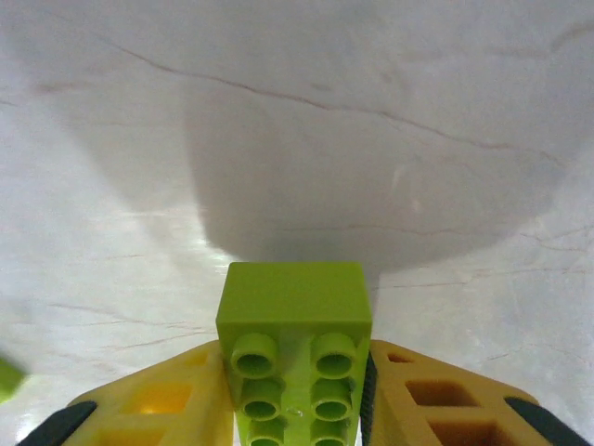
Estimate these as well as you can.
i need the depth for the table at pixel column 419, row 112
8.4 cm

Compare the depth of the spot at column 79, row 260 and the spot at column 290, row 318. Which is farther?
The spot at column 79, row 260

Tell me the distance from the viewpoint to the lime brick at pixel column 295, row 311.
7.7 cm

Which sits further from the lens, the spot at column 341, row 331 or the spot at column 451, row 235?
The spot at column 451, row 235

